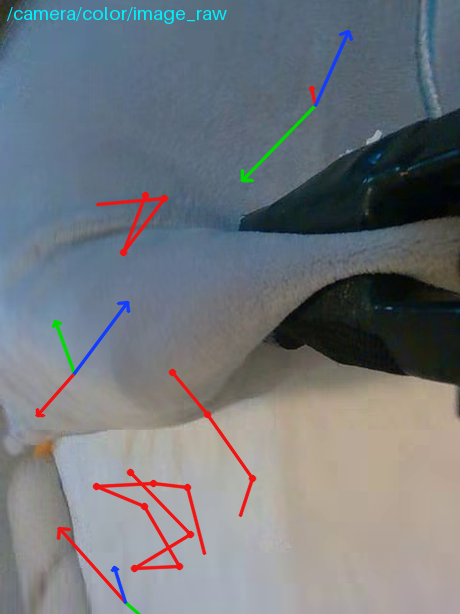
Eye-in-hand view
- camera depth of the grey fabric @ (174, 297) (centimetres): 7
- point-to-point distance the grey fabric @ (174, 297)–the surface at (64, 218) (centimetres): 6
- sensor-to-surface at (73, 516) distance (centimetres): 85
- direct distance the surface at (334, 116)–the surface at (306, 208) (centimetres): 5
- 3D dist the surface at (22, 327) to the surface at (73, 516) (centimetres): 92
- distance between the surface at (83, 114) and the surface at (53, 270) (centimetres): 5
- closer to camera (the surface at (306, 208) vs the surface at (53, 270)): surface at (306, 208)
